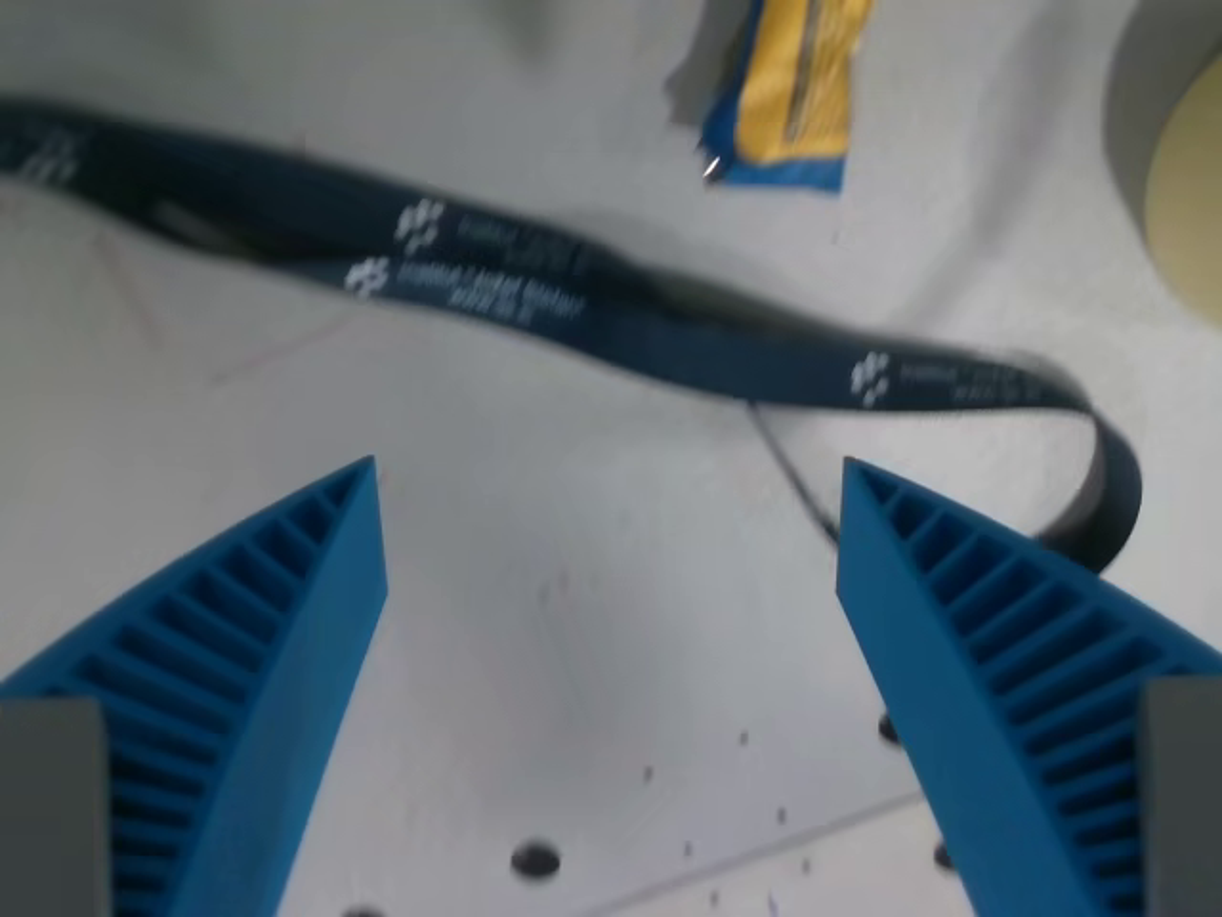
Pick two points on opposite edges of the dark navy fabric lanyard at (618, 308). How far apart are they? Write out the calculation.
Real size ≈ 33.2 cm
Edge pixels: (49, 105), (1140, 495)
Size in pixels = sqrt((1140 - 49)^2 + (495 - 105)^2) = 1159 px
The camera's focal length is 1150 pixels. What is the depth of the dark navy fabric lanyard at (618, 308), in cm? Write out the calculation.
Depth = focal length * real size / size in pixels = 1150 * 33.2 / 1159 = 32.9 cm
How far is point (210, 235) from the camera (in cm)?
32.3
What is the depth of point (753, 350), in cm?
32.5
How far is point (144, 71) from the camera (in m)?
0.311
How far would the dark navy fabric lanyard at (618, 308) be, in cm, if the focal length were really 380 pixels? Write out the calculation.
Depth = focal length * real size / size in pixels = 380 * 33.2 / 1159 = 10.9 cm
